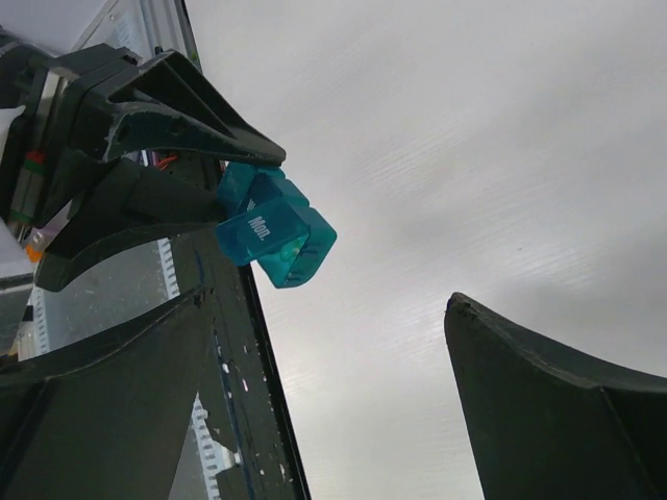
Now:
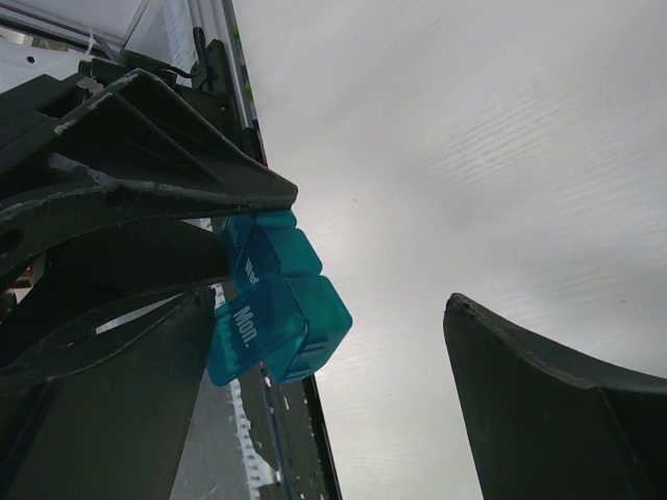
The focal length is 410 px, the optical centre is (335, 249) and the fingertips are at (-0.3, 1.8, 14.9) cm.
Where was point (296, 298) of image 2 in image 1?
[296, 213]
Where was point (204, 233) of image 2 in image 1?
[204, 192]
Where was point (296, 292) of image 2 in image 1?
[296, 209]
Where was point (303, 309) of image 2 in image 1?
[303, 219]
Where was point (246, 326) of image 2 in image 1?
[260, 228]
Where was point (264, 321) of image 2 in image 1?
[274, 224]
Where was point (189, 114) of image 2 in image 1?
[209, 86]
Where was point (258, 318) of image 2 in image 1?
[270, 223]
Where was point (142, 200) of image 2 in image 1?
[189, 133]
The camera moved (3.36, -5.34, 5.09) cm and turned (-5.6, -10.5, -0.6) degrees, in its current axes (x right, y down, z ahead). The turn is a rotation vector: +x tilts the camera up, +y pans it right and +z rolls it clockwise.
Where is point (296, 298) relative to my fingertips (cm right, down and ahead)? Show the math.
Same point in image 1: (296, 213)
Lens distortion: small
Corrected for the turn = (296, 213) rotated by (5.6, 10.5, 0.6) degrees = (372, 172)
Parallax in y = 172 − 298 = -126 px
Pixels from centre = 172 − 249 = -77 px
Depth = (focal length × move down − pixels from centre × move ahead) / parallax = (410 × (-5.34) − (-77) × 5.09) / (-126) = (-2189.4 − (-391.93)) / (-126) = -1797.47 / (-126) = 14.3 cm
Right of the camera = (x − centre x) × depth / focal length = (296 − 335) × 14.3 / 410 = -1.4 cm
Down from the camera = (y − centre y) × depth / focal length = (298 − 249) × 14.3 / 410 = 1.7 cm
From the fingertips = (right, down, depth) − fingertips = (-1.4, 1.7, 14.3) − (-0.3, 1.8, 14.9) = (-1.1, -0.1, -0.6) cm
Between the fingers? yes
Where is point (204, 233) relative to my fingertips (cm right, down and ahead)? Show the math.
Same point in image 1: (204, 192)
Lens distortion: small
Corrected for the turn = (204, 192) rotated by (5.6, 10.5, 0.6) degrees = (282, 153)
Parallax in y = 153 − 233 = -80 px
Pixels from centre = 153 − 249 = -96 px
Depth = (focal length × move down − pixels from centre × move ahead) / parallax = (410 × (-5.34) − (-96) × 5.09) / (-80) = (-2189.4 − (-488.64)) / (-80) = -1700.76 / (-80) = 21.3 cm
Right of the camera = (x − centre x) × depth / focal length = (204 − 335) × 21.3 / 410 = -6.8 cm
Down from the camera = (y − centre y) × depth / focal length = (233 − 249) × 21.3 / 410 = -0.8 cm
From the fingertips = (right, down, depth) − fingertips = (-6.8, -0.8, 21.3) − (-0.3, 1.8, 14.9) = (-6.5, -2.6, 6.4) cm
Between the fingers? no
